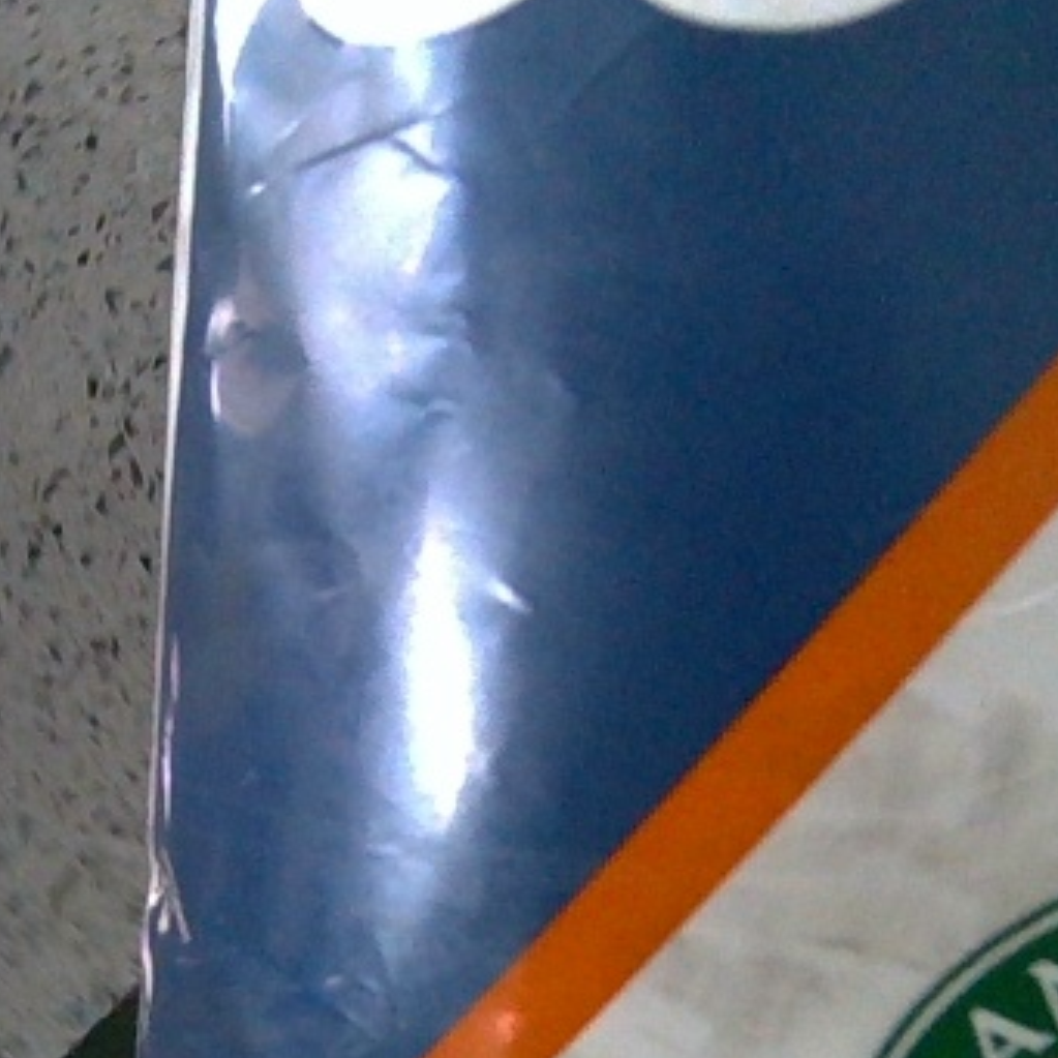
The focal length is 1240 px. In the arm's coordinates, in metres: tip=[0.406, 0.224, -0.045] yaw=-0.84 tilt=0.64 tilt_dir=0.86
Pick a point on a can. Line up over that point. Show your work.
Can: at (687, 941)
Going straight down, the gripper lands at: (532, 962)
Gap right in the picture ≈ 0.007 m
Gap up in the picture ≈ 0.005 m
Picture right, in the arm's axes = (cos(yaw), sin(yaw)) = (cos(-0.84), sin(-0.84)) = (0.667, -0.745)
Picture up, in the arm's axes = (-sin(yaw), cos(yaw)) = (0.745, 0.667)
Move = gap right × picture right + gap up × picture up = 0.007 × (0.667, -0.745) + 0.005 × (0.745, 0.667) = (0.008, -0.002) m
Goal = tip + move = (0.406, 0.224) + (0.008, -0.002) = (0.414, 0.222) m
Distance to move = √(0.008² + (-0.002)²) = 0.008 m
Lined up already (within 0.02 m)? 0.008 < 0.02, so yes
